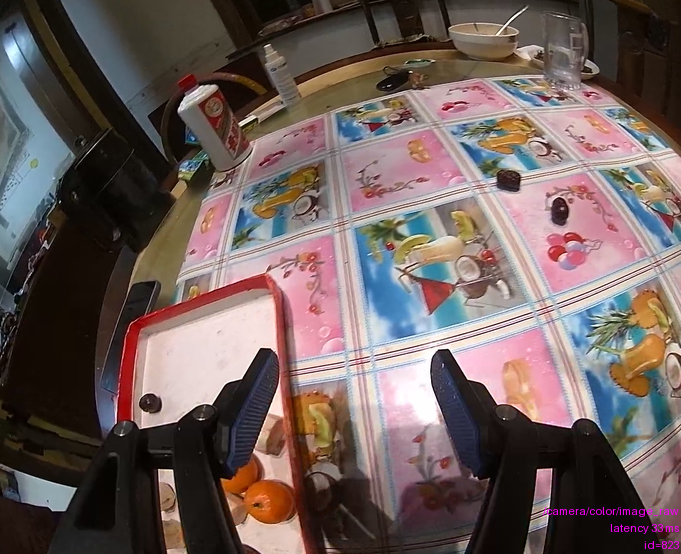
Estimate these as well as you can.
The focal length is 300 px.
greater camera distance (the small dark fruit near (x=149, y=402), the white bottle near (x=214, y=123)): the white bottle
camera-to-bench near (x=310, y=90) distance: 593 millimetres
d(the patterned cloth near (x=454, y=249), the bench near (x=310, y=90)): 567 millimetres
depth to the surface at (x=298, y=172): 382 millimetres
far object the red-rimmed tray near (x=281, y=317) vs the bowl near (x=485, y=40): the bowl
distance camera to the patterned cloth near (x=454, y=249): 241 millimetres
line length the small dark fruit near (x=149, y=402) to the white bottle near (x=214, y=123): 398 millimetres
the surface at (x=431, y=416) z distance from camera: 177 millimetres
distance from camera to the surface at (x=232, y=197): 404 millimetres
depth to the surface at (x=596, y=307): 167 millimetres
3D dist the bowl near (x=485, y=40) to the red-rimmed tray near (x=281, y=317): 698 millimetres
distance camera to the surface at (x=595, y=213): 206 millimetres
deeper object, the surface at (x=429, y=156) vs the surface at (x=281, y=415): the surface at (x=429, y=156)
